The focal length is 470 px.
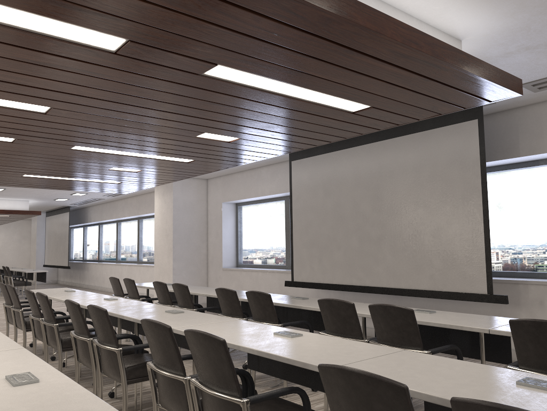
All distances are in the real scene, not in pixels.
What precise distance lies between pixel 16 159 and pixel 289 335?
458 centimetres

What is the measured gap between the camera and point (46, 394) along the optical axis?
1.83 metres

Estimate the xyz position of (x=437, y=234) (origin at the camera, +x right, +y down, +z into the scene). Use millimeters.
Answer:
(1940, 335, 5594)

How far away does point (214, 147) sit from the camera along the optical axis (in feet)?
17.5

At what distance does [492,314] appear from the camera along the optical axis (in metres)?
5.68

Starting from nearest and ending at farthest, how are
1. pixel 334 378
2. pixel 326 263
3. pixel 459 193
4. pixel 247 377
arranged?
pixel 334 378
pixel 247 377
pixel 459 193
pixel 326 263

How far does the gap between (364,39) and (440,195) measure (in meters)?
3.42

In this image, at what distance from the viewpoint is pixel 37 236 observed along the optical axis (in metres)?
19.5

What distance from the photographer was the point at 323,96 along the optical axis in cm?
359

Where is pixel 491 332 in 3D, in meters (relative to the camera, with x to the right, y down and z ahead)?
(1.42, 0.83, 3.09)

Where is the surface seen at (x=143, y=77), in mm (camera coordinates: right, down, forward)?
(-856, -843, 3118)

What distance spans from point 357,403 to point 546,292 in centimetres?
459

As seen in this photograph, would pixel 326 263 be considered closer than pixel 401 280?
No

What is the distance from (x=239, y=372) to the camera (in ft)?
8.84

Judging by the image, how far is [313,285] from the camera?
7.15m

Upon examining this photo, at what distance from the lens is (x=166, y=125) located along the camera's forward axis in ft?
14.2

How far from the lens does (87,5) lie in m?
2.19

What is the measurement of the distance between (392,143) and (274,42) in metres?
3.85

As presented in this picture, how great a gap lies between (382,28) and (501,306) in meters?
4.29

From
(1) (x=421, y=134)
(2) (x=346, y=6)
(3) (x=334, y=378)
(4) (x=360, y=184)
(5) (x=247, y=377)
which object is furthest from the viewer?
(4) (x=360, y=184)

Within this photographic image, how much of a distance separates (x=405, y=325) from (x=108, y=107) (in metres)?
2.77

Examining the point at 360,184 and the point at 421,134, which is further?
the point at 360,184

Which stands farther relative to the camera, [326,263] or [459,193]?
[326,263]
